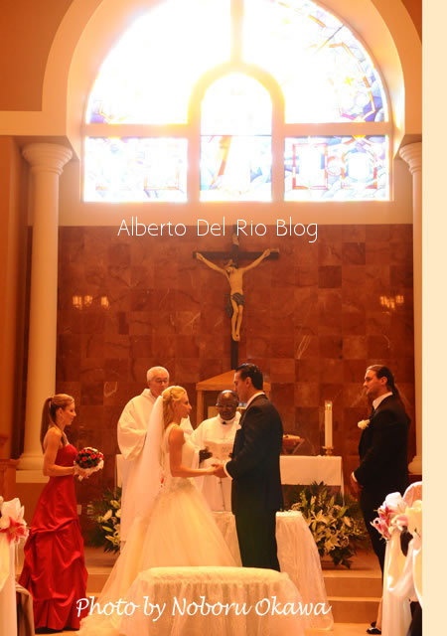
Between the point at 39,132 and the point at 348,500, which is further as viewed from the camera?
the point at 39,132

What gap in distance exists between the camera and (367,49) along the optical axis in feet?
37.8

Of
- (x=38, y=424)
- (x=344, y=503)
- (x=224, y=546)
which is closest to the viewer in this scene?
(x=224, y=546)

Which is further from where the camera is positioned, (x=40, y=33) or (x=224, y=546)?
(x=40, y=33)

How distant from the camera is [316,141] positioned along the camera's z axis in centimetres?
1145

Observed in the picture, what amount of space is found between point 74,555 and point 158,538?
3.53 feet

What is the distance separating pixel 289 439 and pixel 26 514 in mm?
3281

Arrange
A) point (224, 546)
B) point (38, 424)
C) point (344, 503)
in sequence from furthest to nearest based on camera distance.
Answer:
point (38, 424) > point (344, 503) > point (224, 546)

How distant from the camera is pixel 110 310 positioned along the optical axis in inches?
429

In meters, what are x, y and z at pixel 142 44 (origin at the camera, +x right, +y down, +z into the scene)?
(-1.14, -3.84, 11.89)

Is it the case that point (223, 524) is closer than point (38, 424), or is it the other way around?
point (223, 524)

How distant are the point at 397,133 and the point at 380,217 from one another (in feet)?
3.64

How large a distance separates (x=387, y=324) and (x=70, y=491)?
17.8ft

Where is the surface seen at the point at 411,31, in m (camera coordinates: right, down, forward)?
(2.36, -3.59, 10.61)

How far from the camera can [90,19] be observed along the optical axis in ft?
35.4

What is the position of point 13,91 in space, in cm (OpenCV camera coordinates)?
(-259, -279, 1047)

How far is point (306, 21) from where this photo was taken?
11758mm

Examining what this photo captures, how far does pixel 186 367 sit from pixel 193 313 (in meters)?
0.69

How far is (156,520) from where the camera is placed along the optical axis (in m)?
5.73

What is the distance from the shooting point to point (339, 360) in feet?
35.1

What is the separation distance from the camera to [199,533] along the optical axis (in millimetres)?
5656

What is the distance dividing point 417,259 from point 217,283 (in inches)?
99.7

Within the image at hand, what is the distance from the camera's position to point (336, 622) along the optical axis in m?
7.23
